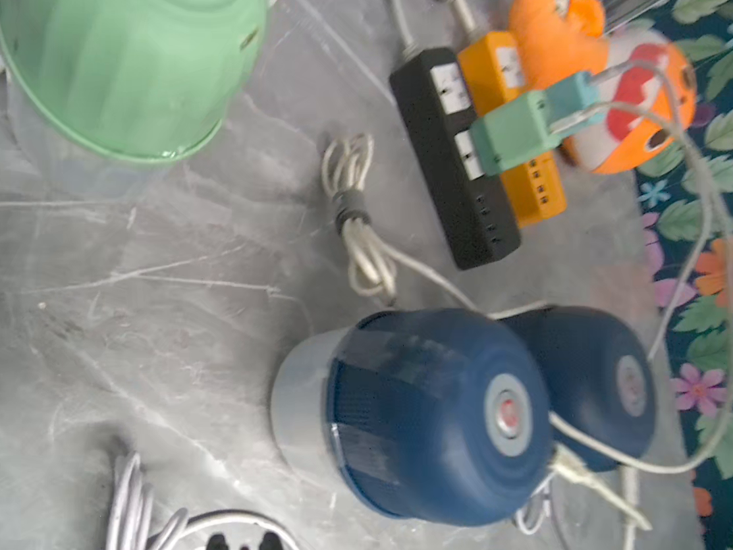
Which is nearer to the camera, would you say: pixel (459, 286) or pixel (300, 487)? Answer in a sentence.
Of pixel (300, 487) and pixel (459, 286), the one nearer the lens is pixel (300, 487).
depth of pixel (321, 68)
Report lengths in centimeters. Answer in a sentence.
Pixel (321, 68) is at a depth of 32.4cm.
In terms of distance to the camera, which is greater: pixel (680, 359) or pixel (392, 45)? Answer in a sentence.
Looking at pixel (680, 359) and pixel (392, 45), the one further back is pixel (680, 359).
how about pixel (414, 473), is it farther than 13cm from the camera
yes
